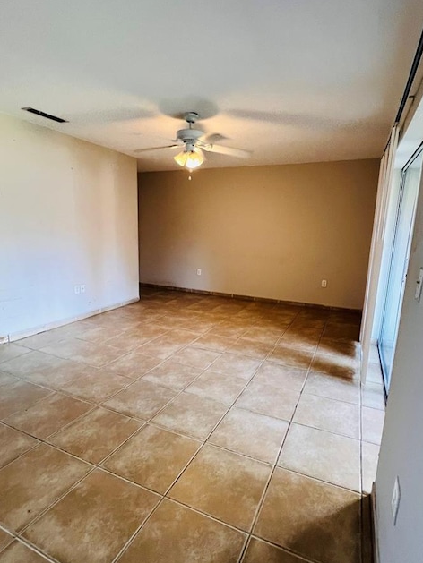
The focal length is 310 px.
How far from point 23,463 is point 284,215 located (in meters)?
4.86

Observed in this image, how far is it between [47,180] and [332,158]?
4.04 meters

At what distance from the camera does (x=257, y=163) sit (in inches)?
207

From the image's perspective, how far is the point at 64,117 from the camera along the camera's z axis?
10.9 feet

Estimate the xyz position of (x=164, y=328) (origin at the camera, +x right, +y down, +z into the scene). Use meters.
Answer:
(-0.65, 0.67, 4.25)

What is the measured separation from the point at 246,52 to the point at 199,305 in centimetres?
406

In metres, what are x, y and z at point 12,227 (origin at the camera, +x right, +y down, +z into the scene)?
(-2.23, -0.60, 3.48)

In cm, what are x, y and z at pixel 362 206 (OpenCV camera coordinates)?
(238, -118, 484)

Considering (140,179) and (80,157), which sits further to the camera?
(140,179)

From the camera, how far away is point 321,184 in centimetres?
506

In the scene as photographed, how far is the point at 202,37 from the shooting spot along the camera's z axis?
71.8 inches

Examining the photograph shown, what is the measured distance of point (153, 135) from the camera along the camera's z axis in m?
3.88

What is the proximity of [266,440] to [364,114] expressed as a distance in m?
2.96

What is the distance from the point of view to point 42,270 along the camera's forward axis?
12.7 ft

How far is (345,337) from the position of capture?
398 cm

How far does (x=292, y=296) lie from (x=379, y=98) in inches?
138

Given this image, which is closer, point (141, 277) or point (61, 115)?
point (61, 115)

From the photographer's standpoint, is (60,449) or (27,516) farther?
(60,449)

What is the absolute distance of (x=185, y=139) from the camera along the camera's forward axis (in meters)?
3.15

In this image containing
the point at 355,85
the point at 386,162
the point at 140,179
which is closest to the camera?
the point at 355,85

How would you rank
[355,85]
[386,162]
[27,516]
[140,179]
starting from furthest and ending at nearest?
[140,179] > [386,162] > [355,85] > [27,516]

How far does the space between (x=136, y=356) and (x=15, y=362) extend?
3.83 feet

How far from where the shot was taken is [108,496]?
1.56 meters
